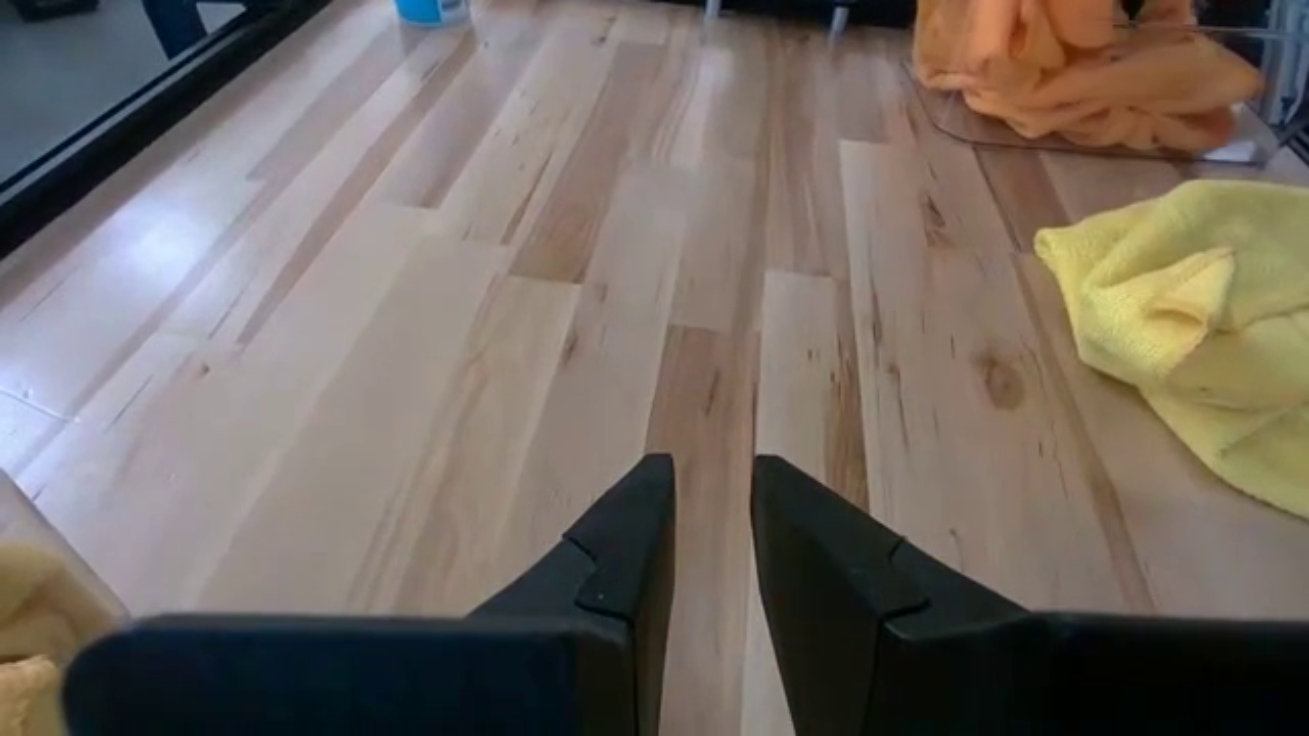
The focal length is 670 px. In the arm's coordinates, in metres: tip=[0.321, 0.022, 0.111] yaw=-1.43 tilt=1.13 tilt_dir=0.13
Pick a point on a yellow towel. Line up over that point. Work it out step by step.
Yellow towel: pixel (1179, 268)
Spot straight below the gripper: (679, 726)
Error right in the image ≈ 0.186 m
Error up in the image ≈ 0.139 m
Image right, in the arm's axes = (cos(yaw), sin(yaw)) = (cos(-1.43), sin(-1.43)) = (0.140, -0.990)
Image up, in the arm's axes = (-sin(yaw), cos(yaw)) = (0.990, 0.140)
Move = error right × image right + error up × image up = 0.186 × (0.140, -0.990) + 0.139 × (0.990, 0.140) = (0.164, -0.165) m
Goal = tip + move = (0.321, 0.022) + (0.164, -0.165) = (0.485, -0.143) m
Distance to move = √(0.164² + (-0.165)²) = 0.233 m
Lined up to begin with (within 0.02 m)? 0.233 ≥ 0.02, so no
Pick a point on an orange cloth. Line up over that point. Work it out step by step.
Orange cloth: pixel (1052, 70)
Spot straight below the gripper: (679, 726)
Error right in the image ≈ 0.235 m
Error up in the image ≈ 0.360 m
Image right, in the arm's axes = (cos(yaw), sin(yaw)) = (cos(-1.43), sin(-1.43)) = (0.140, -0.990)
Image up, in the arm's axes = (-sin(yaw), cos(yaw)) = (0.990, 0.140)
Move = error right × image right + error up × image up = 0.235 × (0.140, -0.990) + 0.360 × (0.990, 0.140) = (0.389, -0.182) m
Goal = tip + move = (0.321, 0.022) + (0.389, -0.182) = (0.710, -0.160) m
Distance to move = √(0.389² + (-0.182)²) = 0.429 m
Lined up to begin with (within 0.02 m)? 0.429 ≥ 0.02, so no
